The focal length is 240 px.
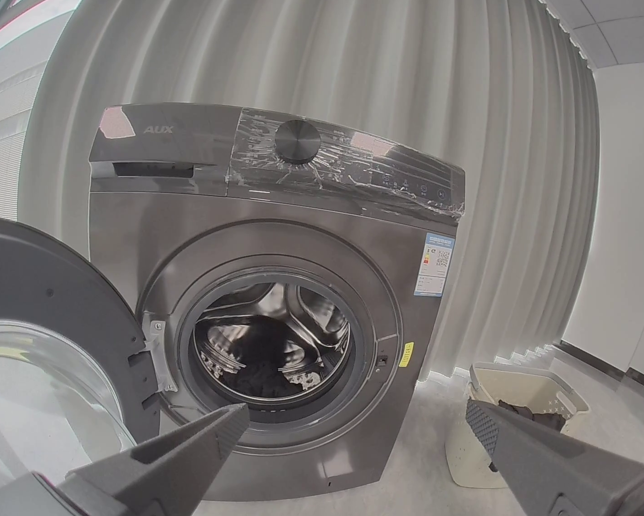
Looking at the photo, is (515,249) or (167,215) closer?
(167,215)

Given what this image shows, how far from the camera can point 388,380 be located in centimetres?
40.9

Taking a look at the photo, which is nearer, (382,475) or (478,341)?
(382,475)

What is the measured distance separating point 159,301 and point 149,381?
0.12m

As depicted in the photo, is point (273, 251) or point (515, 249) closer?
point (273, 251)

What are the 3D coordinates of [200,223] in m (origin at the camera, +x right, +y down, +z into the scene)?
(-0.160, -0.048, 0.298)

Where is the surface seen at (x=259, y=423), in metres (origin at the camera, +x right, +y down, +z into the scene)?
(-0.128, 0.310, 0.381)

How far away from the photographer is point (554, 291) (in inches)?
48.40

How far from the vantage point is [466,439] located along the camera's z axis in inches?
18.98

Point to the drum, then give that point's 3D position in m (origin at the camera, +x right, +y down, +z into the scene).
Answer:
(267, 351), at (-0.176, 0.288, 0.694)

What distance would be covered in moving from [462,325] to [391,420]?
780mm

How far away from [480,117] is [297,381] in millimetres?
1239

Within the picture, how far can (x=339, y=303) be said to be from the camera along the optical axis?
362 millimetres

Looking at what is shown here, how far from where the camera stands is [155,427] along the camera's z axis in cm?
27.1

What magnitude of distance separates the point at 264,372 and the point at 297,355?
13.7cm

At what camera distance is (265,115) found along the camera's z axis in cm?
29.2

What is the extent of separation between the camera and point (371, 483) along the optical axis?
490 millimetres

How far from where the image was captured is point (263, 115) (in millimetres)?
292
